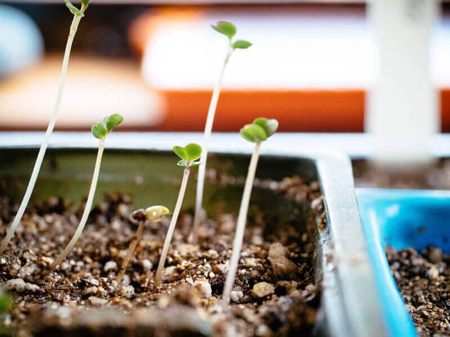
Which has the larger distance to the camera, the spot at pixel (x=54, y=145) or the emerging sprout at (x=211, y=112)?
The spot at pixel (x=54, y=145).
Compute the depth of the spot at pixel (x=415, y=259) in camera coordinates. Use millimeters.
153 millimeters.
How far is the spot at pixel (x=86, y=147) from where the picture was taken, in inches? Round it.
7 inches.
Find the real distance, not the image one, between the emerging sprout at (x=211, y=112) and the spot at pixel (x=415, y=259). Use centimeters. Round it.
6 centimeters.
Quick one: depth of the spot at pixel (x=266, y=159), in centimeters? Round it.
17 centimeters.
